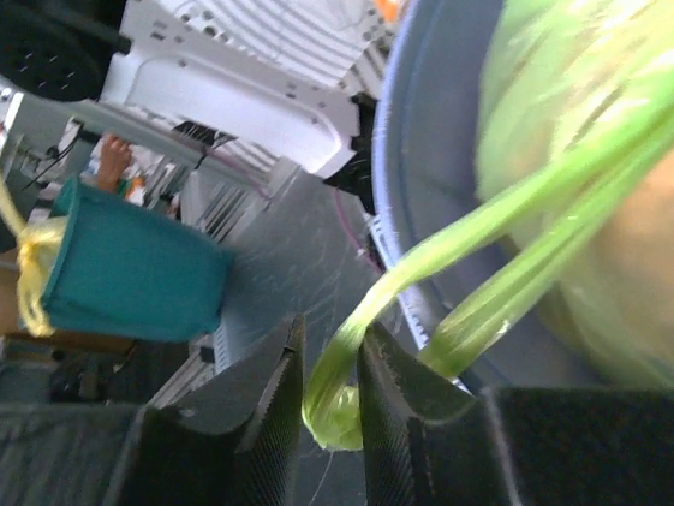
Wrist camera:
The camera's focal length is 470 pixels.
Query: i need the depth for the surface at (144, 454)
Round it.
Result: 3 centimetres.
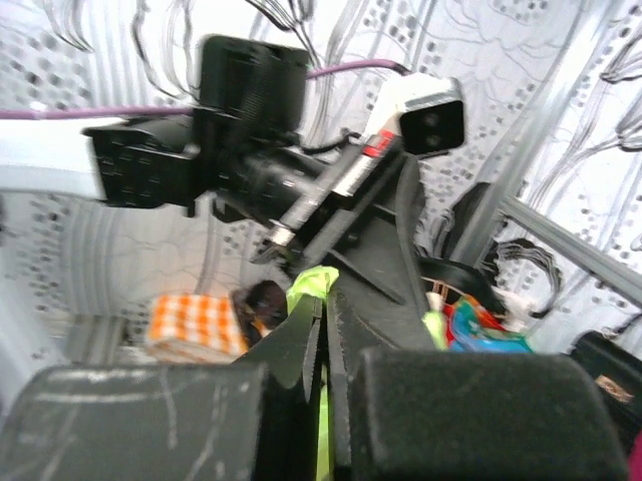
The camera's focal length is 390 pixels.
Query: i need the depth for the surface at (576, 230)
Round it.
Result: 73 centimetres.
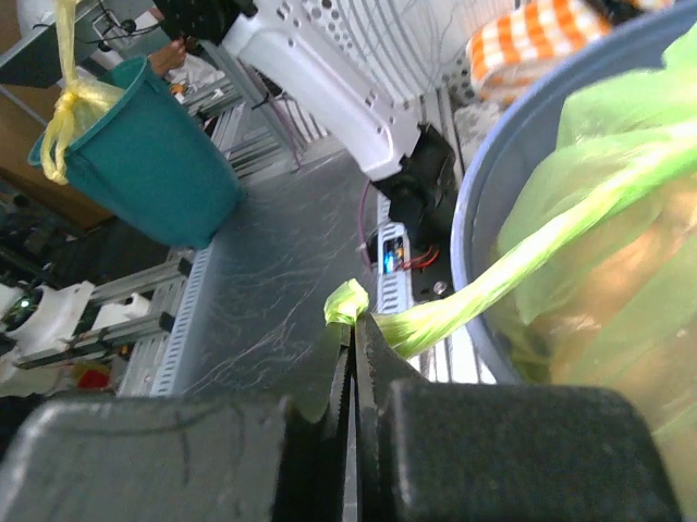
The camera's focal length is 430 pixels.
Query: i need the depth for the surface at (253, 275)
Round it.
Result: 70 centimetres.
